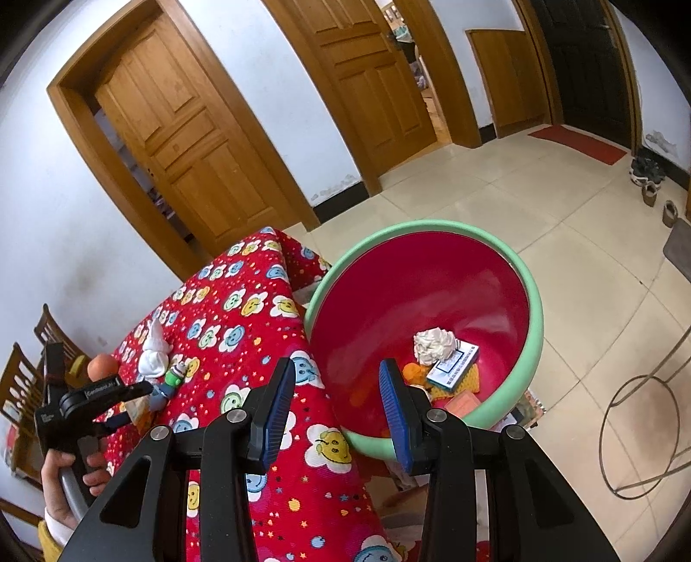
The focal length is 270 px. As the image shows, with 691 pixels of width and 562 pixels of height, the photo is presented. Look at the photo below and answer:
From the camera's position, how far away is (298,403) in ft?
0.610

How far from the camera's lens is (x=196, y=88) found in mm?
1051

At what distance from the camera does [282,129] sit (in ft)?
3.952

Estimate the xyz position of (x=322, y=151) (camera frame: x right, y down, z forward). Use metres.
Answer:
(-0.096, -0.815, 1.350)

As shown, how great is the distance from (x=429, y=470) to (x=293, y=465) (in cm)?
11.8

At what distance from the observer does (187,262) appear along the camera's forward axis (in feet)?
5.195

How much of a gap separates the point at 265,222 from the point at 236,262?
4.782 ft

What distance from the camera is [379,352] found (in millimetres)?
403

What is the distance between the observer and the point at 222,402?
8.50 inches

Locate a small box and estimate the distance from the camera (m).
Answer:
[454, 365], 0.378 m

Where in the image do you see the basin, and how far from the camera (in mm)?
(536, 329), 149 mm

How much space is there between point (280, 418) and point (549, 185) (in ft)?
5.100

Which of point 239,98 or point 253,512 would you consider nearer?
point 253,512

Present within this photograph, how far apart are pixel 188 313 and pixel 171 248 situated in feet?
4.613

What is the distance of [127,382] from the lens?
13.31 inches

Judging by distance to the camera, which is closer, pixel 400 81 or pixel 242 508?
pixel 242 508

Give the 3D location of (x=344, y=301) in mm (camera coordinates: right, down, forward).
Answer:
(6, 6, 330)

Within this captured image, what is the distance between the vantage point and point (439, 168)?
1.515 meters
